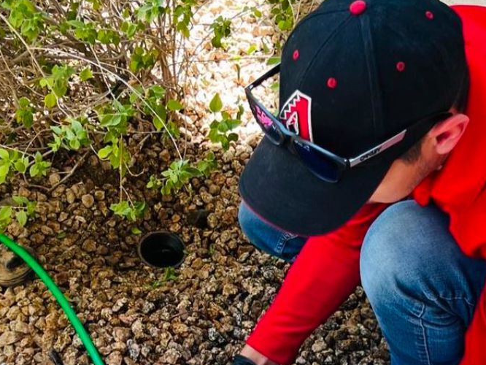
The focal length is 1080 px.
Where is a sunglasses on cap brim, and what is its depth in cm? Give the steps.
Position in the image: (311, 150)
Endpoints: (256, 122), (425, 131)
Span in pixels = sqrt((425 - 256)**2 + (131 - 122)**2) = 169 px
Physical span ~ 15.8 cm
Distance from the camera = focal length * physical span / span in pixels = 1080 * 15.8 / 169 = 101.0 cm
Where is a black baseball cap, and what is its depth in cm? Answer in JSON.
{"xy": [355, 99], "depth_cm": 96.9}
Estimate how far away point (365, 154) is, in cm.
99.4
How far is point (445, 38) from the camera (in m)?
0.99
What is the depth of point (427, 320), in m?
1.24
